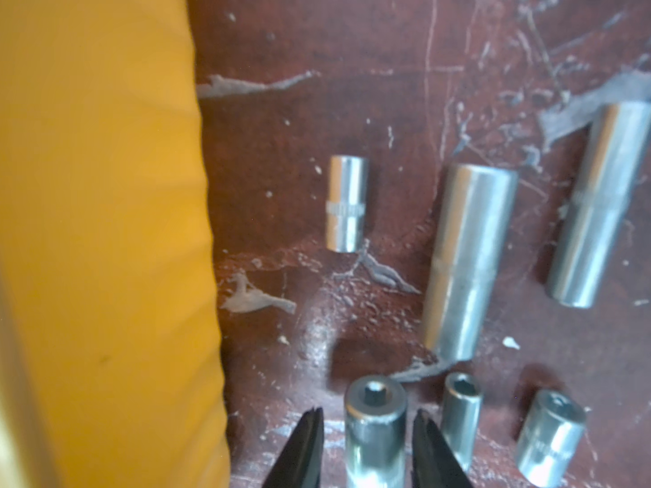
Q: The silver socket at (x=375, y=399) won't move. To reach it, does the short socket at (x=349, y=169) go up or down in the image?
A: down
Q: Is the short socket at (x=349, y=169) too wide to fit in the gripper, which opens to 30 millimeters? (Y/N)
A: N
